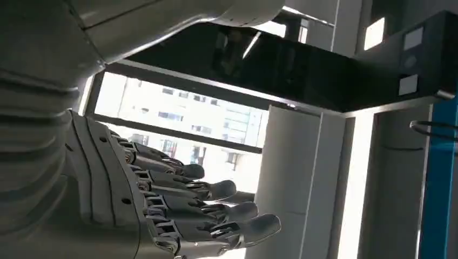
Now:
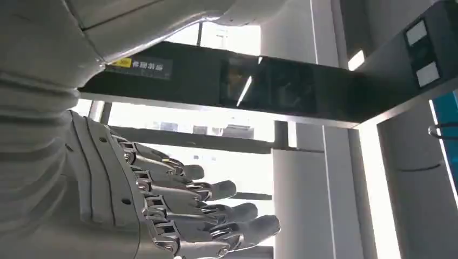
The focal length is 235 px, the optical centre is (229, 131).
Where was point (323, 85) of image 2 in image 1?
[316, 70]
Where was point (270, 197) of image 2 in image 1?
[260, 153]
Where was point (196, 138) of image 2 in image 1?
[197, 83]
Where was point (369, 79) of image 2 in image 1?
[361, 71]
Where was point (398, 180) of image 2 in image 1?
[381, 156]
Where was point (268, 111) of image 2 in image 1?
[258, 90]
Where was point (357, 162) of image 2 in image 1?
[348, 132]
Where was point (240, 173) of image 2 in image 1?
[235, 124]
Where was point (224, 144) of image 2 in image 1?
[224, 94]
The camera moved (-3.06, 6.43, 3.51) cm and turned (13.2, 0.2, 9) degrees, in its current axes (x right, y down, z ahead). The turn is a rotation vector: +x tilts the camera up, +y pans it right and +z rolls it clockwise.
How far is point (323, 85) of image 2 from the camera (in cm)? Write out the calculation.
Match in image 1: (316, 70)
Lens distortion: small
With the camera's turn undone = (316, 70) rotated by (-13.2, -0.2, -9) degrees = (306, 113)
Disparity in y = 113 - 85 = 28 px
Pixels from centre = 113 - 131 = -18 px
Depth = (focal length * move down - pixels from centre * move ahead) / disparity = (235 * 6.43 - (-18) * 3.51) / 28 = (1511.05 - (-63.18)) / 28 = 1574.23 / 28 = 56.2 cm
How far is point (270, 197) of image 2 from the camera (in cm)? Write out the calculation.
Match in image 1: (260, 153)
Lens distortion: small
With the camera's turn undone = (260, 153) rotated by (-13.2, -0.2, -9) degrees = (268, 204)
Disparity in y = 204 - 197 = 7 px, too small to triangulate
Estimated depth ≈ 271.4 cm
